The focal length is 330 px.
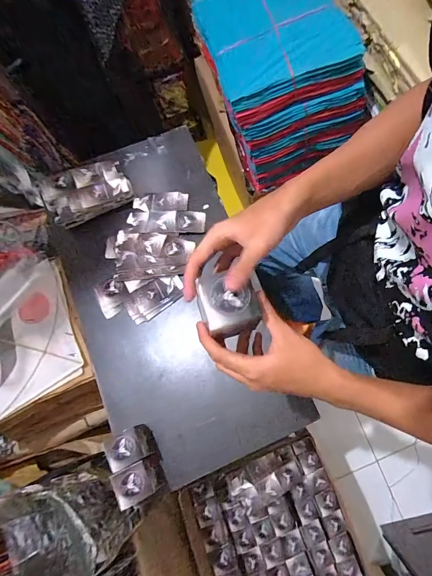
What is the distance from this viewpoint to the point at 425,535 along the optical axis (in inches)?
42.38

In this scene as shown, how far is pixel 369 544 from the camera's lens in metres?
1.098

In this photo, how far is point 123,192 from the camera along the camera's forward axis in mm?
831

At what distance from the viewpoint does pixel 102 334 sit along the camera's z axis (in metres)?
0.767

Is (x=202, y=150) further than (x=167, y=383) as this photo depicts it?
Yes

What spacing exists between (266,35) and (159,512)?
4.111ft

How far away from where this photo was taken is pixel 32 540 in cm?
45.8

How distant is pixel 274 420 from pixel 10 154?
86.3cm

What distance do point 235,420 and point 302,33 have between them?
0.960 m

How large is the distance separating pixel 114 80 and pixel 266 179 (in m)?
0.720

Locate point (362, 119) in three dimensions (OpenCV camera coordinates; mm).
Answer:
(452, -508, 952)

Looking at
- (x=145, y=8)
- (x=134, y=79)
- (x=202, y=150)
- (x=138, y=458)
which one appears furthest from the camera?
(x=202, y=150)

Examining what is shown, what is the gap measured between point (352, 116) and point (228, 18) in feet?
1.451

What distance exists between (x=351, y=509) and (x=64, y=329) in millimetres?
1179

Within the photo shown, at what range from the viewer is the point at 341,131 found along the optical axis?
98.2 centimetres

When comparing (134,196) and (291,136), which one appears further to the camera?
(291,136)

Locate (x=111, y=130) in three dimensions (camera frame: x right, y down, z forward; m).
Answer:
(-0.425, -0.684, 1.566)

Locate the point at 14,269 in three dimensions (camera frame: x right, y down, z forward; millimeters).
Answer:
(-507, -46, 980)

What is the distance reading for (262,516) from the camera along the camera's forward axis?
95.0 centimetres

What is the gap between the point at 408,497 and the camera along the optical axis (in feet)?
3.812

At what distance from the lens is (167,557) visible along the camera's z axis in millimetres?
812

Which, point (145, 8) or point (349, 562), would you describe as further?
point (145, 8)

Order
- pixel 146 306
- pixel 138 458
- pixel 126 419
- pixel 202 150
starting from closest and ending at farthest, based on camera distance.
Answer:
pixel 138 458, pixel 126 419, pixel 146 306, pixel 202 150
